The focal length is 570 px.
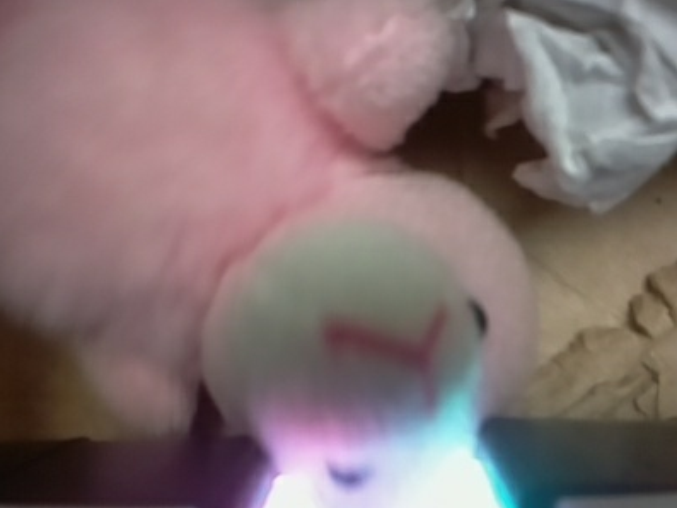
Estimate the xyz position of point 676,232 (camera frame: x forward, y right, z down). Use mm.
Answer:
(71, 44, -3)

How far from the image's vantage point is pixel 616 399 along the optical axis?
70 millimetres

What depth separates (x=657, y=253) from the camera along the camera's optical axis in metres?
0.07

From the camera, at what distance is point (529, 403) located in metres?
0.07

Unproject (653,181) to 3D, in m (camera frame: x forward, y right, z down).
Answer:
(0.072, 0.041, -0.010)

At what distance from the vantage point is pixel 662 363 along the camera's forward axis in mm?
70

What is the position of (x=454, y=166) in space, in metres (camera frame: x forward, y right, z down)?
(0.076, 0.016, -0.012)

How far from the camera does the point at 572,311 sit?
72mm

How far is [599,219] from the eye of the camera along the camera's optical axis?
0.238 feet

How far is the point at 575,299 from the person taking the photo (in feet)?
0.24

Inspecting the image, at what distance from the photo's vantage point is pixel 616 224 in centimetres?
7.2

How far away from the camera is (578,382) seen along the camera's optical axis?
0.231 ft
